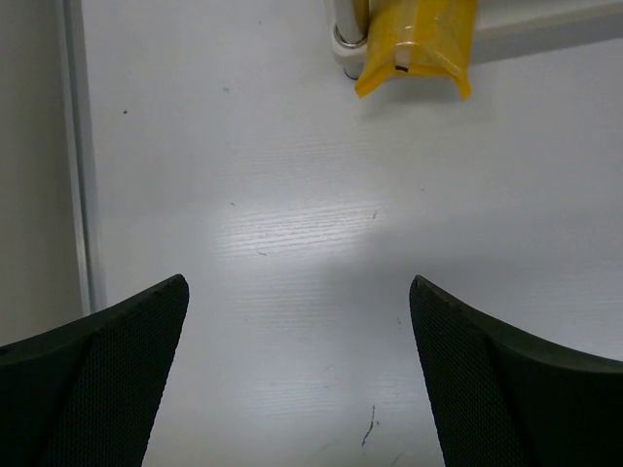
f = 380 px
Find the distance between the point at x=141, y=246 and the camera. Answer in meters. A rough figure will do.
0.40 meters
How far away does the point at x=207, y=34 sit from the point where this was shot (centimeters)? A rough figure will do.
39 centimeters
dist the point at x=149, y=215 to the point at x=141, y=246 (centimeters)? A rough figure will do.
3 centimeters
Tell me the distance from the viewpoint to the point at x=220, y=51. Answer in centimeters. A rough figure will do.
39 centimeters
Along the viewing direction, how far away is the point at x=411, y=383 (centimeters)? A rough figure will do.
36 centimeters
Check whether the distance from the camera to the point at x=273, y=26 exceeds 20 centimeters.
yes
